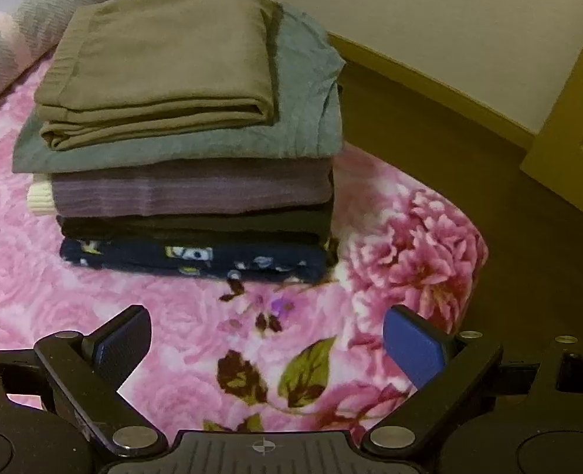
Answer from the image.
### Looking at this photo, what's the depth of the point at (390,392)? Use inches.
17.4 inches

### Can you tell how far the point at (321,94) is from the camera? Use inches.
14.7 inches

### How much more distant than the point at (267,27) is the point at (325,16)? Use inches.
42.5 inches

### Estimate the distance that separates the point at (11,196) and the point at (267,27). Use inches.
17.5 inches

### The point at (568,83) nearer to the lens than the point at (11,196)? True or false?
false

### Quick check: how far is the point at (321,94) from the point at (143,200)? Use inches.
7.7 inches

